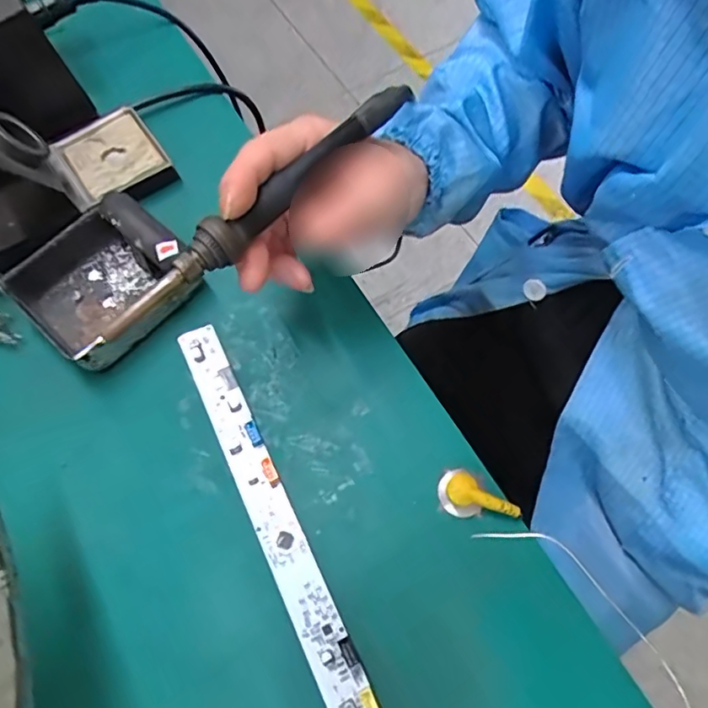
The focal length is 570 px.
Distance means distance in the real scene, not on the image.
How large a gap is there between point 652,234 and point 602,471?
198mm

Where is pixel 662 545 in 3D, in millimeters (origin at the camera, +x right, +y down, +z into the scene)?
(232, 145, 428)

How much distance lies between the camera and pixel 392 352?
0.335m

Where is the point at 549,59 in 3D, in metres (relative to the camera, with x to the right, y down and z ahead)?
(0.129, -0.195, 0.375)

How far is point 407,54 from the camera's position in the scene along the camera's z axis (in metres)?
1.384

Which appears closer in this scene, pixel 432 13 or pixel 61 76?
pixel 61 76

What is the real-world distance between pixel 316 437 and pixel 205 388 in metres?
0.068

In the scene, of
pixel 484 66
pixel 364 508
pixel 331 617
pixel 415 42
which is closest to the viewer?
pixel 331 617

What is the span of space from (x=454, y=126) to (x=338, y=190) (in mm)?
89

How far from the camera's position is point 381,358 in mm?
334

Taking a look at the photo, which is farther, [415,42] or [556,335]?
[415,42]

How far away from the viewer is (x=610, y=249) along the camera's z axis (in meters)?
0.345

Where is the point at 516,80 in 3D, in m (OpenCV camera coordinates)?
(0.109, -0.184, 0.381)

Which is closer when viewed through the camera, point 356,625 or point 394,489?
point 356,625

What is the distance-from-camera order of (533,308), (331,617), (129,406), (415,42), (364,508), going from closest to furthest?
1. (331,617)
2. (364,508)
3. (129,406)
4. (533,308)
5. (415,42)

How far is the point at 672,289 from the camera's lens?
0.323 meters

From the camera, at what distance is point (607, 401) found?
0.435m

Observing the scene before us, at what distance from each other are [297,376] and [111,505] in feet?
0.398

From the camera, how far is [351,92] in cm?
139.2

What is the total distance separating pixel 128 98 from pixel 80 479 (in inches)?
12.80

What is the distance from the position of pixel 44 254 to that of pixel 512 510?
1.005ft

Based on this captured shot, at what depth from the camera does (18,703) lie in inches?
8.80

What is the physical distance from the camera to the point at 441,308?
0.580 meters
